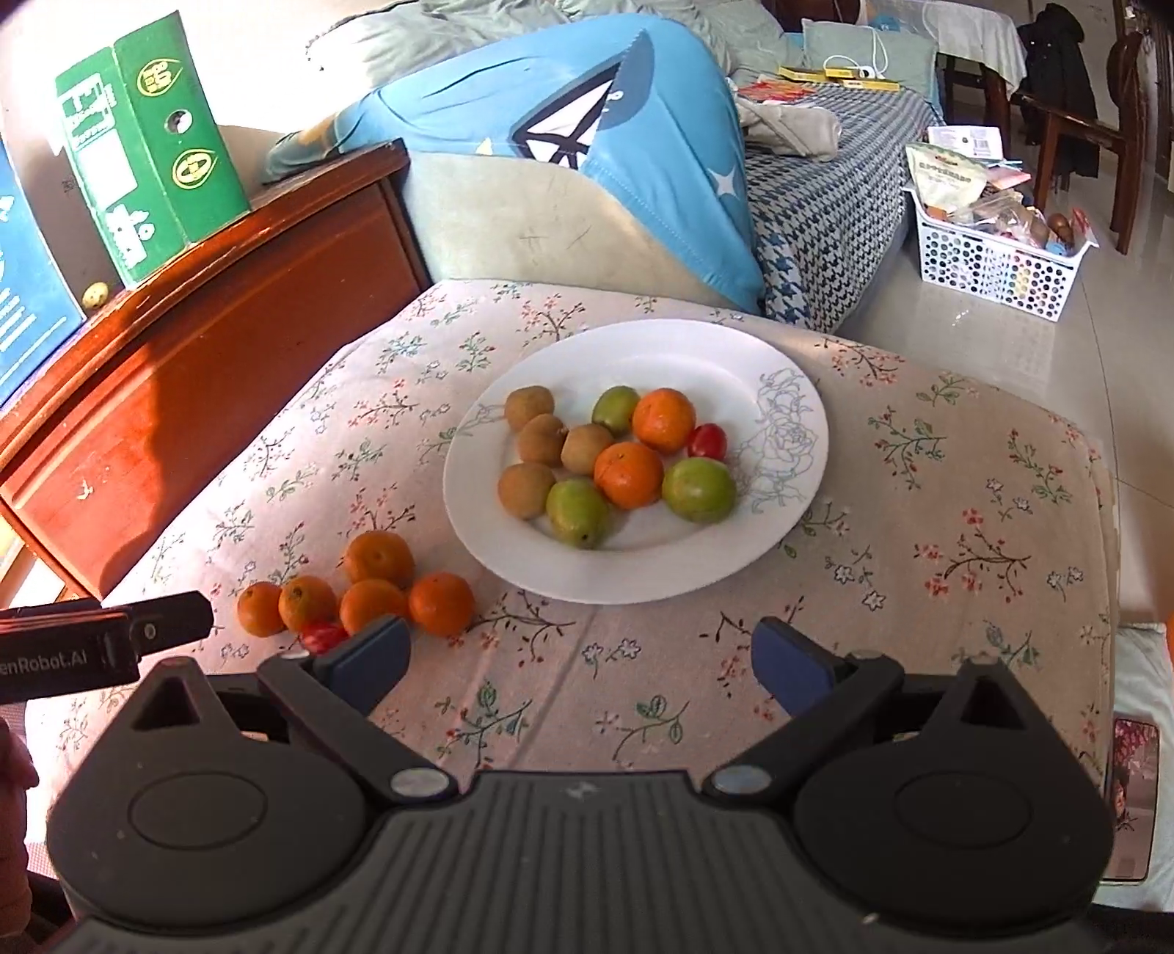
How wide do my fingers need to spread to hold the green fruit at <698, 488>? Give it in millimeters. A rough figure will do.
32 mm

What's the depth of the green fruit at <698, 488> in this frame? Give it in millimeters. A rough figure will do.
227 mm

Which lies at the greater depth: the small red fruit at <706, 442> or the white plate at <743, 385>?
the white plate

